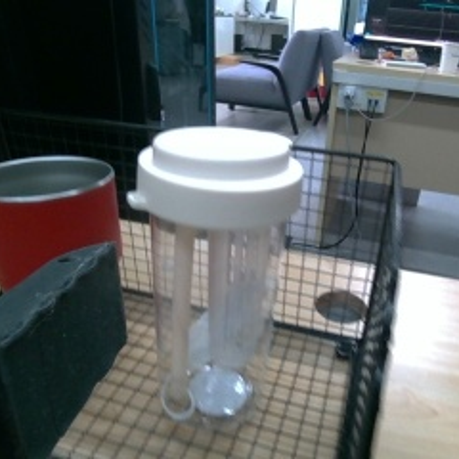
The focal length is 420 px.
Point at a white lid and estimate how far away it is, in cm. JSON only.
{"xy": [220, 174], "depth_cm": 19.3}
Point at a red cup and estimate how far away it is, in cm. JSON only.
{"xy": [41, 199], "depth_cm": 23.0}
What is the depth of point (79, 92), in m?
1.290
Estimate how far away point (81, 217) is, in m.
0.248
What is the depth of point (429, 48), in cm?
164.9
